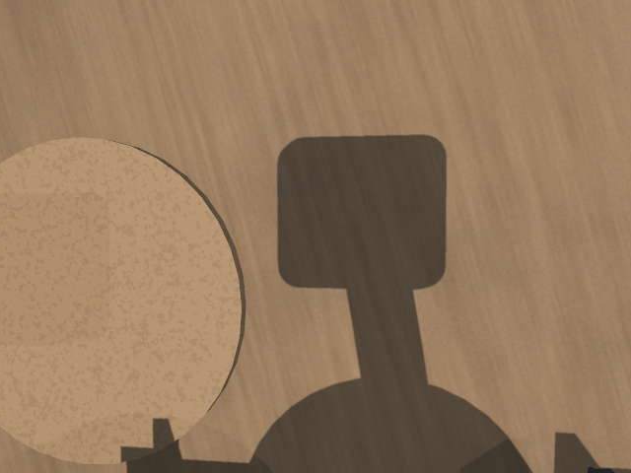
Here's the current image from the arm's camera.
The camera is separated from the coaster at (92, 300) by 6 inches.
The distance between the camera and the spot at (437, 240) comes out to 5 inches.
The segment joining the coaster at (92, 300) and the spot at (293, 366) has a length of 2 inches.
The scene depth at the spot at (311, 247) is 6 inches.
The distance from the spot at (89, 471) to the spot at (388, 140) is 5 inches.
